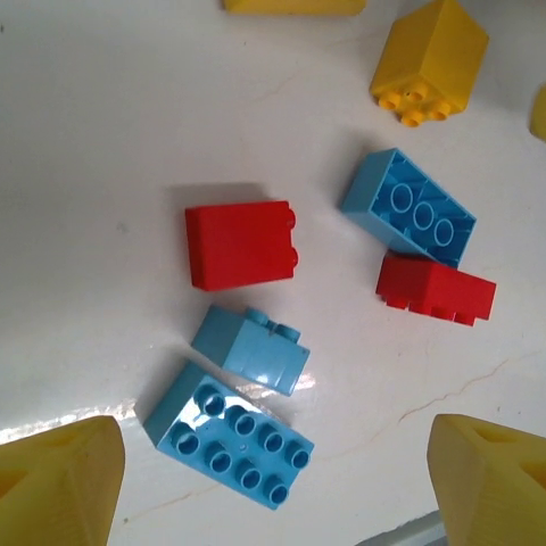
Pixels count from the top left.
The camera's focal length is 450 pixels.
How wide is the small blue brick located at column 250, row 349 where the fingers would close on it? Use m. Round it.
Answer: Approximately 0.02 meters.
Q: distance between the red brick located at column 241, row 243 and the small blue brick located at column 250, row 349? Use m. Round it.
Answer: Roughly 0.04 meters in a straight line.
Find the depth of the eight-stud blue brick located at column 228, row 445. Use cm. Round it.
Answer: It's 17 centimeters away.
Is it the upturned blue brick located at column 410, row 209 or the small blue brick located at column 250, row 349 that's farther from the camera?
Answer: It would be the upturned blue brick.
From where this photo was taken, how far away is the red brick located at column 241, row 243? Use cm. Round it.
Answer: Around 17 centimeters.
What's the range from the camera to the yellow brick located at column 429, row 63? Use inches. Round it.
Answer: The camera is 7 inches from the yellow brick located at column 429, row 63.
